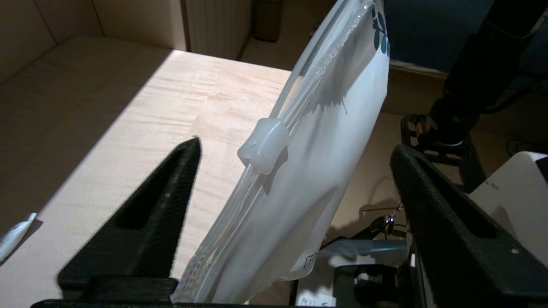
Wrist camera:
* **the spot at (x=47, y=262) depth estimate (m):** 0.204
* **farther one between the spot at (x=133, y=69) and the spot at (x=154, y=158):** spot at (x=133, y=69)
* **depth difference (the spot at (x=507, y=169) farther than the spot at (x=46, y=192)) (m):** 0.056
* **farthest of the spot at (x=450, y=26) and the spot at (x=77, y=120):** spot at (x=450, y=26)
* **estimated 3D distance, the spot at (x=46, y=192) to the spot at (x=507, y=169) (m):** 0.452
